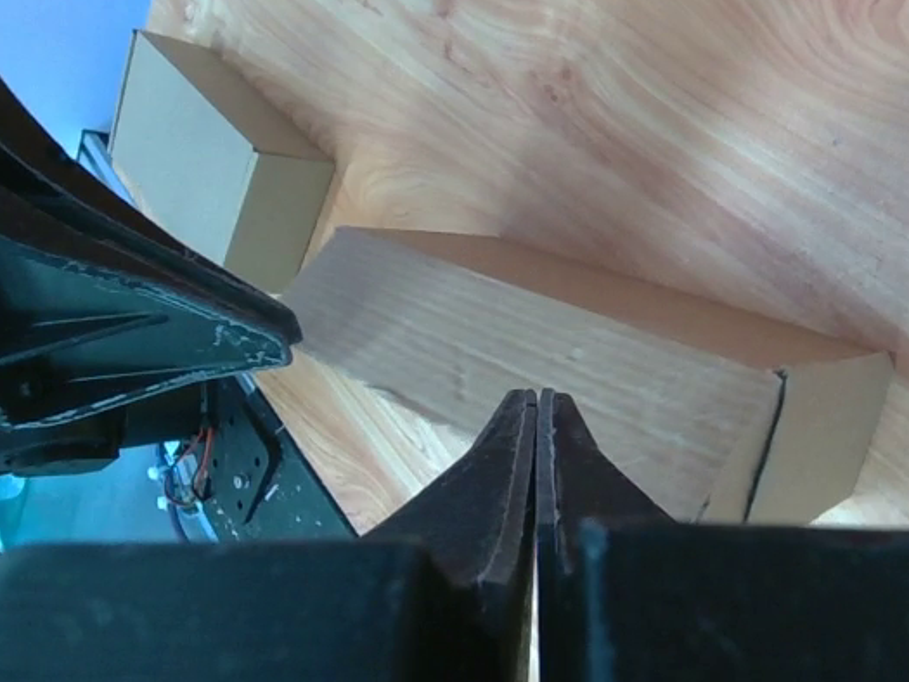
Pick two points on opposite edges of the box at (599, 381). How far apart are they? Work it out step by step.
True span ≈ 20.0 cm
Edge pixels: (289, 290), (862, 459)
Span in the image = √((862 - 289)² + (459 - 290)²) = 597 px
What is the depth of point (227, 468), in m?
0.505
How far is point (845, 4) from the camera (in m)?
0.246
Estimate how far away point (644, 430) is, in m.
0.177
